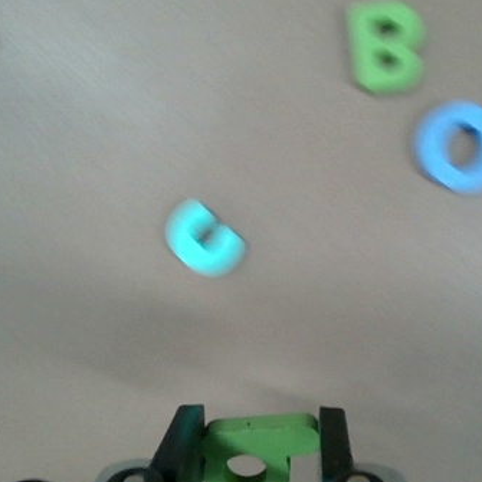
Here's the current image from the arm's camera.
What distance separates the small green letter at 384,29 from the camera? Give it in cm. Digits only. 21.4
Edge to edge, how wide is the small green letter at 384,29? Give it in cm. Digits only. 2.7
